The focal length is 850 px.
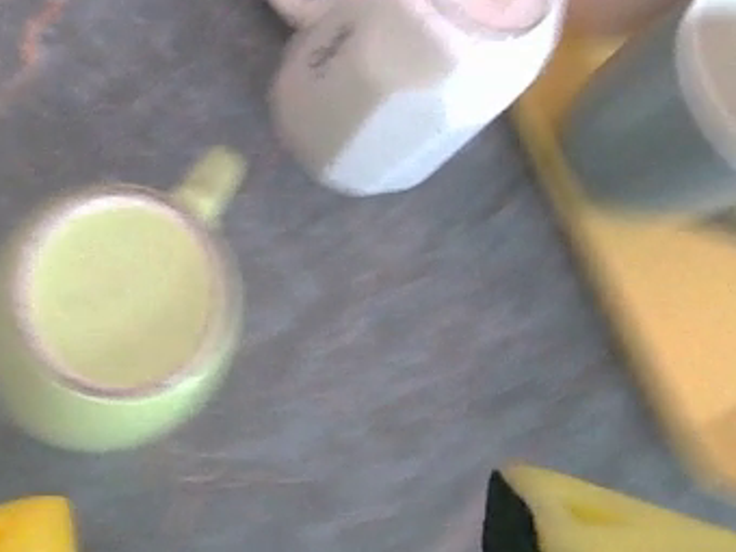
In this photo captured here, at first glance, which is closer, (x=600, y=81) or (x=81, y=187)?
(x=81, y=187)

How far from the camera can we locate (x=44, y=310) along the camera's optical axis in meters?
0.21

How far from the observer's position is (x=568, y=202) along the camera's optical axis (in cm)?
38.8

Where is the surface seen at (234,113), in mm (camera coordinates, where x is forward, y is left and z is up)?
(349, 56, 68)

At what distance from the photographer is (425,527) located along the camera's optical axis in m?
0.35

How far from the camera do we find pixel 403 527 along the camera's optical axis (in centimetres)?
34.3

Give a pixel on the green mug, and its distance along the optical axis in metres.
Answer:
(109, 310), 0.215 metres

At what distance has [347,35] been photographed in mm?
286

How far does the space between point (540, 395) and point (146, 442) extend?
0.17 m

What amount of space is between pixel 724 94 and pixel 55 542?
0.31m

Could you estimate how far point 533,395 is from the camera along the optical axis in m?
0.38

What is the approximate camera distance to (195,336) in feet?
0.73

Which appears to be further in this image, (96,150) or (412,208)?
(412,208)

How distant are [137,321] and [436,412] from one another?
170 mm

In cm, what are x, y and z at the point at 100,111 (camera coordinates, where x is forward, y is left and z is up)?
(32.8, 10.7, 6.6)

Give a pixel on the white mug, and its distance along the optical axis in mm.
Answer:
[408, 46], 269 mm

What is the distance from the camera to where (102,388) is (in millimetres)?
211

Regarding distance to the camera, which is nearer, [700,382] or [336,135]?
[336,135]

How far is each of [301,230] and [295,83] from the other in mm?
61
